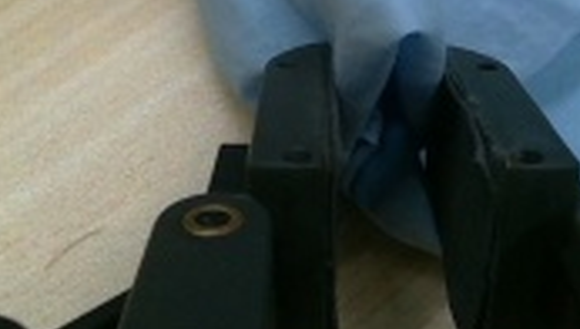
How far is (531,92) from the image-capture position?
0.353 feet

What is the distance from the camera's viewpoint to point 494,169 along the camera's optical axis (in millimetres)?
73

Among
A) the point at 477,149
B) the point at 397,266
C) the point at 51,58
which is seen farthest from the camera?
the point at 51,58

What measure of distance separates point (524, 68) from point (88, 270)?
0.070 m

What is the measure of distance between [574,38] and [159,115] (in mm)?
67

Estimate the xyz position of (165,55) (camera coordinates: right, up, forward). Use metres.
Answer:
(-0.021, 0.019, 0.124)

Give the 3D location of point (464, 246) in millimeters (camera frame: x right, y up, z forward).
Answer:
(19, -9, 81)

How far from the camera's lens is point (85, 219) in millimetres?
114

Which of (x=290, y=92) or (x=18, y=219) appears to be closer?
(x=290, y=92)

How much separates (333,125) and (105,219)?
4.7 centimetres

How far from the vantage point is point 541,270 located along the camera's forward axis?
75 mm

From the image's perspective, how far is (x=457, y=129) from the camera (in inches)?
3.25

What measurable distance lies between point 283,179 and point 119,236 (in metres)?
0.047

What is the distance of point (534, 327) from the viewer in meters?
0.077

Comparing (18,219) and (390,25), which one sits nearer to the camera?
(390,25)

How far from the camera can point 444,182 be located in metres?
0.087

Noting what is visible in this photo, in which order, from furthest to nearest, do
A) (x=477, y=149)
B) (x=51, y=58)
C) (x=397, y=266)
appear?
(x=51, y=58) > (x=397, y=266) > (x=477, y=149)

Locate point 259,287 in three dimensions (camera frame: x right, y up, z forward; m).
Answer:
(-0.002, -0.010, 0.063)

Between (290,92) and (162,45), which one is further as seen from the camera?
(162,45)

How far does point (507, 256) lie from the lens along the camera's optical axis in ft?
0.243

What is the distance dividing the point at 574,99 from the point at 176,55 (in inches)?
2.53

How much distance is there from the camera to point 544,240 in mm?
73
